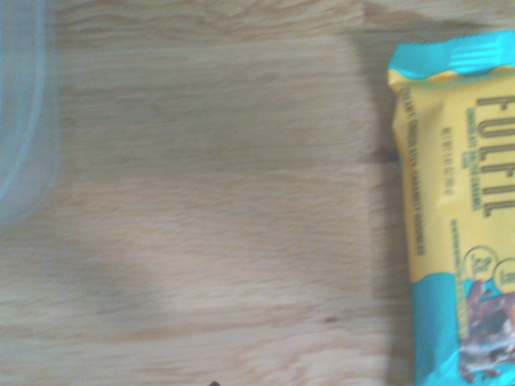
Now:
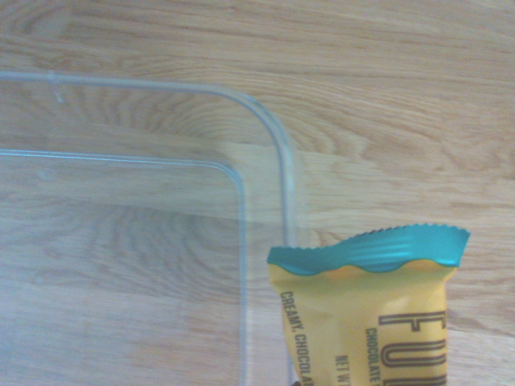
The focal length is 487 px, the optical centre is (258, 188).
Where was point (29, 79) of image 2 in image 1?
out of view
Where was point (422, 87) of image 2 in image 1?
out of view
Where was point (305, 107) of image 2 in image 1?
out of view
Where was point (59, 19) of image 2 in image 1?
out of view
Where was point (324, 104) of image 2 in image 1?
out of view
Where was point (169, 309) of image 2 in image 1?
out of view
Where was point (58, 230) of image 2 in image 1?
out of view
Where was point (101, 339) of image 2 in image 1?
out of view
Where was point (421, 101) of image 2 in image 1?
out of view
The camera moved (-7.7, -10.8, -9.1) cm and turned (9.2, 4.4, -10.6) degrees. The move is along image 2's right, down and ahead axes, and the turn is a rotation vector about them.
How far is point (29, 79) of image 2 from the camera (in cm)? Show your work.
In image 1: out of view, so can't triangulate
Depth by eye ≈ 30.3 cm
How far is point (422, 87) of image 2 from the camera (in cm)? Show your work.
In image 1: out of view, so can't triangulate
Depth by eye ≈ 33.5 cm
